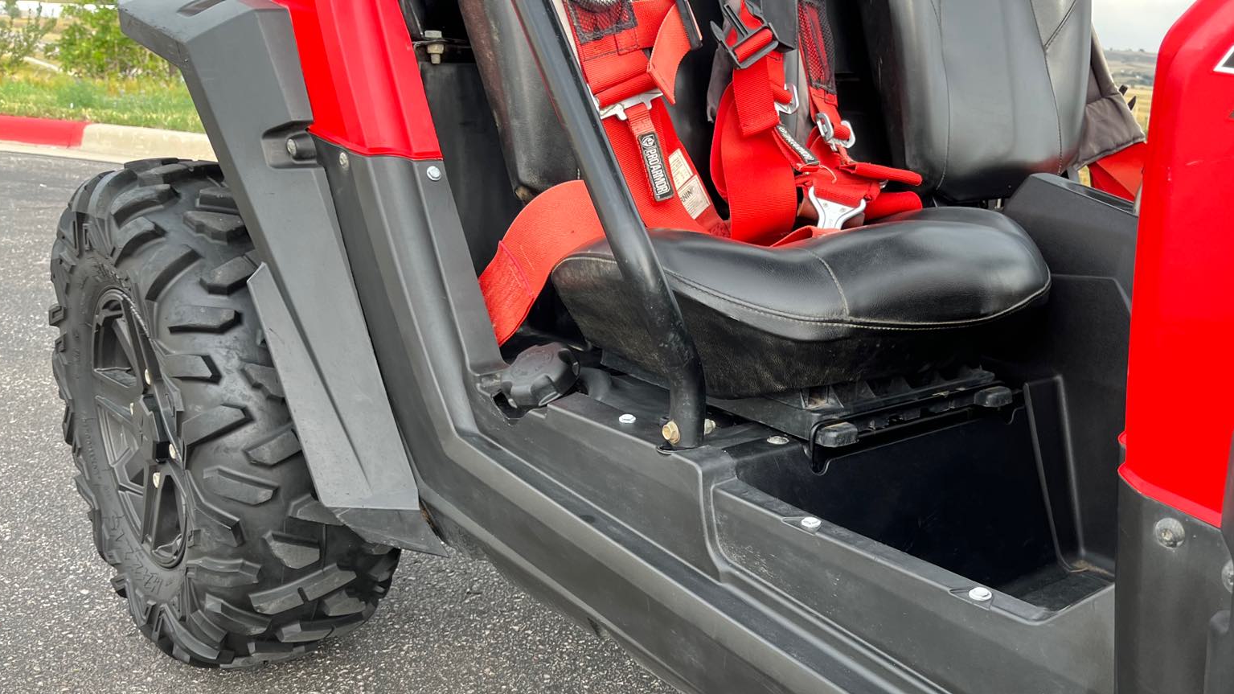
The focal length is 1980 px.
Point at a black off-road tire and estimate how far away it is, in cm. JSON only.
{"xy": [194, 428], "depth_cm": 227.7}
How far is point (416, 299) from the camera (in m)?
2.137
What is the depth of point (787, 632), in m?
1.868
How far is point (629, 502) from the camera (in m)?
2.016
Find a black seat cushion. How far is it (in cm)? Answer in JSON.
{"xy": [821, 300], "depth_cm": 192.4}
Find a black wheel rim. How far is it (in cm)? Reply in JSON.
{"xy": [137, 428], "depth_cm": 246.7}
